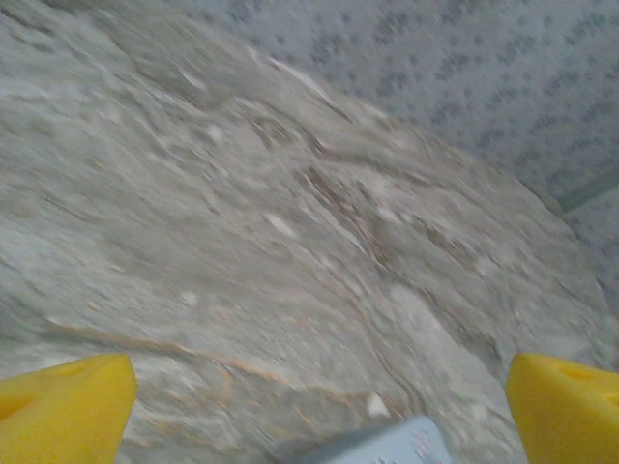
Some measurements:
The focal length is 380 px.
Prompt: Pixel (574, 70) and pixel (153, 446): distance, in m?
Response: 0.686 metres

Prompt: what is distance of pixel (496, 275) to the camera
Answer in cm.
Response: 52.0 centimetres

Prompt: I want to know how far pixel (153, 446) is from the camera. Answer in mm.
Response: 221 millimetres

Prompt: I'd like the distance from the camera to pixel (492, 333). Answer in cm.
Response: 45.7 centimetres

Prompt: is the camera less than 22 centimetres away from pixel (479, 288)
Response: no

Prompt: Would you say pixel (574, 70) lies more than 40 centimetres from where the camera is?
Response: yes

